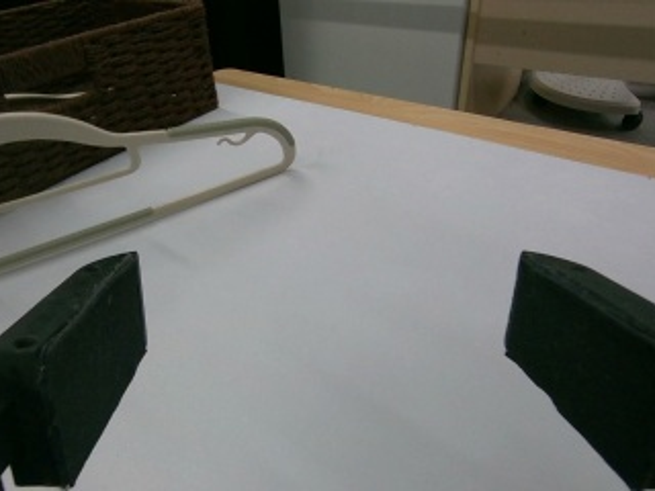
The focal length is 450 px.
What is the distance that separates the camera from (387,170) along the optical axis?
15.58 inches

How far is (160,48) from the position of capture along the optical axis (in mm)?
448

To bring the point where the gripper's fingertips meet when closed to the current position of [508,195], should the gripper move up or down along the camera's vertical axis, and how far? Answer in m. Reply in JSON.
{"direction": "up", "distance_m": 0.047}

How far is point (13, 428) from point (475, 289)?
25.9 cm

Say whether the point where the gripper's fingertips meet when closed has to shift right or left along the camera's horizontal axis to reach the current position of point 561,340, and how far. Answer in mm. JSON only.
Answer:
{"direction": "right", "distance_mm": 45}

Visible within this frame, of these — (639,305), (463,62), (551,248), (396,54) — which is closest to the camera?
(639,305)

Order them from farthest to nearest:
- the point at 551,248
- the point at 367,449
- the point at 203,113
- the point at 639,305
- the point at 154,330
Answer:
1. the point at 203,113
2. the point at 551,248
3. the point at 154,330
4. the point at 367,449
5. the point at 639,305

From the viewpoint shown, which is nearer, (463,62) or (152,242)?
(152,242)

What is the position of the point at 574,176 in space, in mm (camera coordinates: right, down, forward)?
(194, -54, 370)

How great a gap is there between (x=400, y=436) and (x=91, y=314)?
176 millimetres

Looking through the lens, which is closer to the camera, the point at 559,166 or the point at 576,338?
the point at 576,338

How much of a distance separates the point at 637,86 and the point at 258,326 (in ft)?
6.99

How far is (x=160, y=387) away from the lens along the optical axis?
23.5 centimetres

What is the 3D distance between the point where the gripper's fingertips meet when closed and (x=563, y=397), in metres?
0.06

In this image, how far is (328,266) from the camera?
0.30 meters

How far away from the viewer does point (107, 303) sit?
3.02 inches

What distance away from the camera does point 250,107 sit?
1.744 feet

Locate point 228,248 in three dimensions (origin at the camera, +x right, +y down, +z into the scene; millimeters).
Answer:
(-74, 2, 324)

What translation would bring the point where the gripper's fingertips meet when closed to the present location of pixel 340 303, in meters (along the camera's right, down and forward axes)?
(0.010, 0.028, 0.165)

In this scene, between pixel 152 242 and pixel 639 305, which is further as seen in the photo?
pixel 152 242

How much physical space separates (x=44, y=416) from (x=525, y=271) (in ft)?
0.30

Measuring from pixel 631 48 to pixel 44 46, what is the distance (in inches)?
53.26

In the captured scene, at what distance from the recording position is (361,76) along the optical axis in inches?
64.53

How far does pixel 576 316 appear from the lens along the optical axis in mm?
83

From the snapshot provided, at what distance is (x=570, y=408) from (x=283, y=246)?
0.826 ft

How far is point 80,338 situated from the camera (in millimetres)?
67

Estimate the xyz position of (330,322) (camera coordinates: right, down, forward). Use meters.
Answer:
(0.001, 0.046, 0.266)
